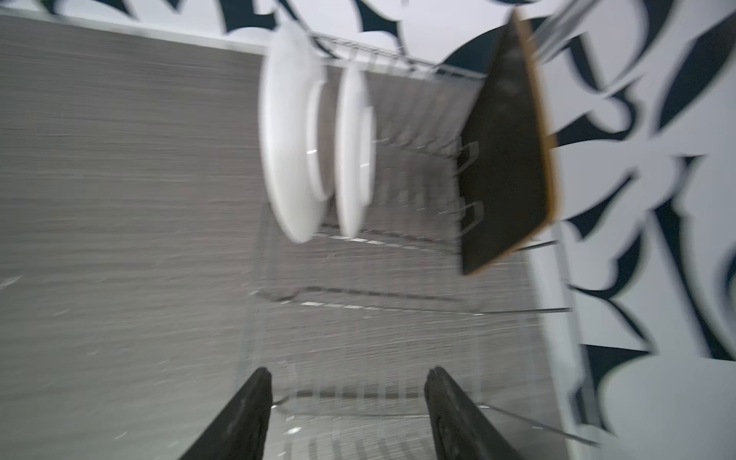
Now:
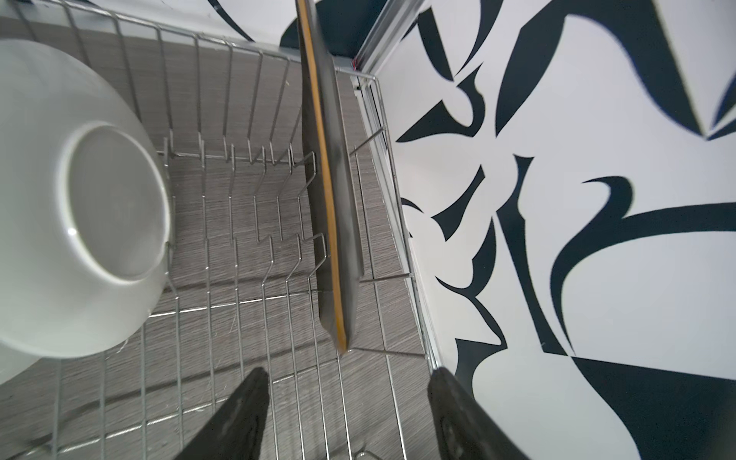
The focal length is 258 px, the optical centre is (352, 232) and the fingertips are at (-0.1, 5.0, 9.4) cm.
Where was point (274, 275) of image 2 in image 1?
[423, 237]
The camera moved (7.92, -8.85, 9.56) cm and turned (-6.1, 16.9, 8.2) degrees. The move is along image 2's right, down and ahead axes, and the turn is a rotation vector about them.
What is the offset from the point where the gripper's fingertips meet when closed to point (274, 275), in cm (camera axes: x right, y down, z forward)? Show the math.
Match in image 1: (423, 237)
Lens distortion: small
Without the rotation = (423, 237) rotated by (6.1, -16.9, -8.2) degrees = (344, 205)
Disparity in x = 344 - 274 = 70 px
Pixels from centre = 344 - 352 = -8 px
Depth = (focal length * move right - pixels from centre * move ahead) / disparity = (258 * 7.92 - (-8) * 9.56) / 70 = (2043.36 - (-76.48)) / 70 = 2119.84 / 70 = 30.3 cm
Right of the camera: about -9.1 cm
Down from the camera: about 4.7 cm
From the fingertips = (right, down, depth) - fingertips = (-9.1, 4.7, 30.3) - (-0.1, 5.0, 9.4) = (-9.0, -0.3, 20.9) cm
Between the fingers? no
